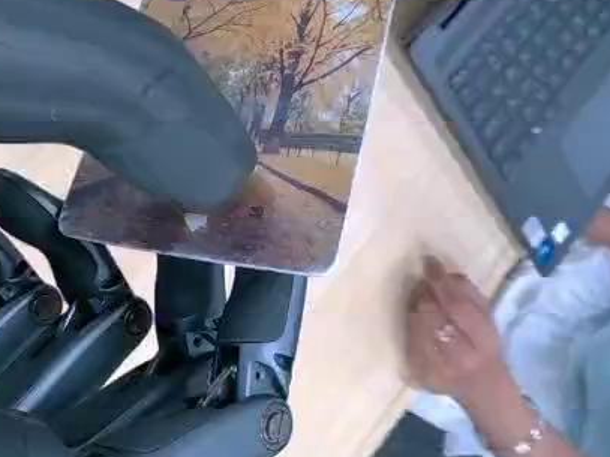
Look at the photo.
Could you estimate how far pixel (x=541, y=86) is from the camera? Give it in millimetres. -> Approximately 544 millimetres.
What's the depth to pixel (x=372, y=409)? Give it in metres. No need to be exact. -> About 0.51 metres from the camera.
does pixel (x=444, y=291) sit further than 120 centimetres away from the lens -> no
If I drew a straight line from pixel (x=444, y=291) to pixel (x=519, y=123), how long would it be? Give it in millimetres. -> Somewhere around 152 millimetres.
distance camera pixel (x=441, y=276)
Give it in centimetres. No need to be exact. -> 50 centimetres.
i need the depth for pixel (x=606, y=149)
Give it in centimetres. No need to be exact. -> It's roughly 60 centimetres from the lens.
